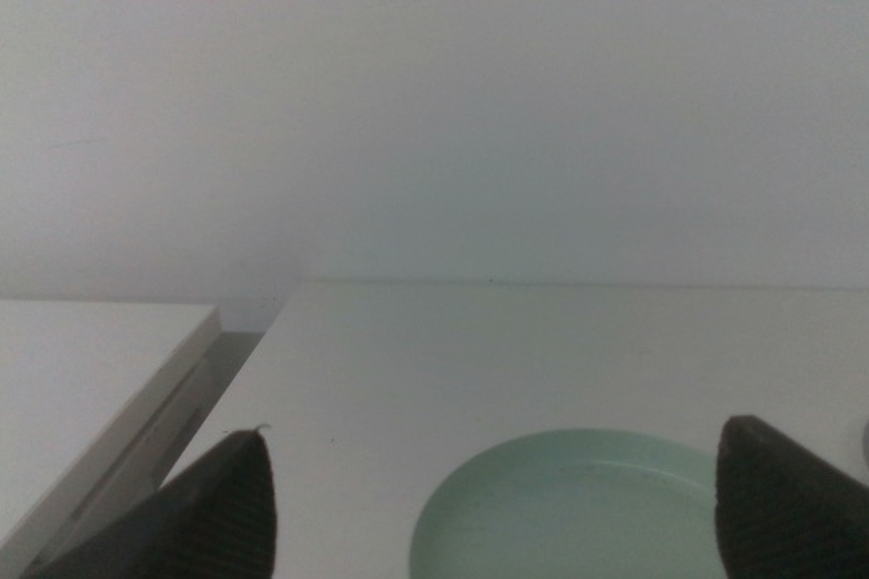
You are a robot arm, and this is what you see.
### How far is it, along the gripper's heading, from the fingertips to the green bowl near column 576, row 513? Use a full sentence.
The fingertips would draw level with the green bowl near column 576, row 513 after a forward move of 0.211m.

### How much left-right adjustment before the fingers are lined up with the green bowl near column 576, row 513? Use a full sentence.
Relative to the jaws, the side-to-side position of the green bowl near column 576, row 513 is 0.051m to the right.

